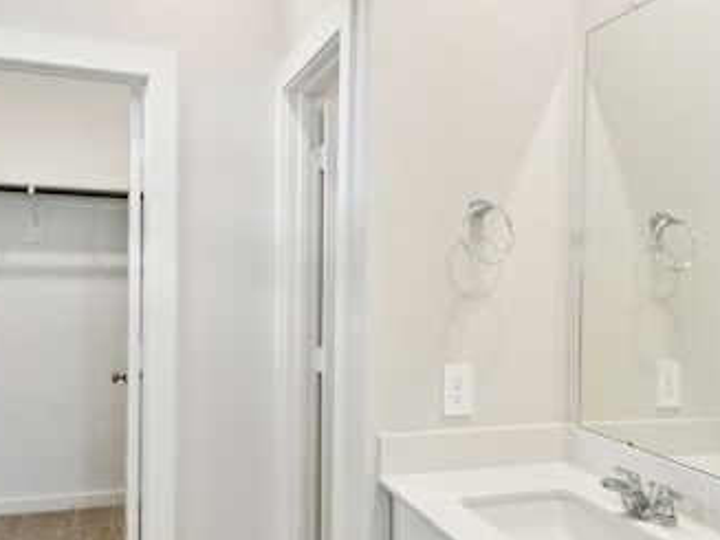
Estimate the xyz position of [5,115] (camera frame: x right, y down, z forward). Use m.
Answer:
(-1.86, -0.81, 4.12)

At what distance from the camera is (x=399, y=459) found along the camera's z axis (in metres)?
1.75

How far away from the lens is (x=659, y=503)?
4.62 ft

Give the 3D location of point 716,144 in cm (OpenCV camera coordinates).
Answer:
(75, -26, 148)

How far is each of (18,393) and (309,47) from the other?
2969 millimetres

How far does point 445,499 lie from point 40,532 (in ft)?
10.2

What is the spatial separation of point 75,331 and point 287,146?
2.30 meters

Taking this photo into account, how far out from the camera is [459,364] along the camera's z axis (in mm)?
1801

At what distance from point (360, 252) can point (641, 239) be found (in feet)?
2.22

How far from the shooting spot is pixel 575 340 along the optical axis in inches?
74.0

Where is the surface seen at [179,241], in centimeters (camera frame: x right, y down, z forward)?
(-61, -10, 260)

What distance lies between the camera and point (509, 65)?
1869 mm

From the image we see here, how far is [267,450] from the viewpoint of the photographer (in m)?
2.68

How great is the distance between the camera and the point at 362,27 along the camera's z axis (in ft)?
5.90

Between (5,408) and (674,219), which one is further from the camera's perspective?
(5,408)

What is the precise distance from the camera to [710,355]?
1.49 metres

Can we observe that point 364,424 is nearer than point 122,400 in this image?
Yes

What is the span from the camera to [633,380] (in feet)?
5.53

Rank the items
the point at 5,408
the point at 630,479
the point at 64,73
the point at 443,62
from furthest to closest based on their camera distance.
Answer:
the point at 5,408 > the point at 64,73 > the point at 443,62 > the point at 630,479

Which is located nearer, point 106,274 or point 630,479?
point 630,479

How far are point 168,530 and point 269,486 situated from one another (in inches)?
14.4

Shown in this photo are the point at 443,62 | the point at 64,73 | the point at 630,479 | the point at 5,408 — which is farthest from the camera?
the point at 5,408

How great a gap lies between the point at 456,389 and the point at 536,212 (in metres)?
0.50
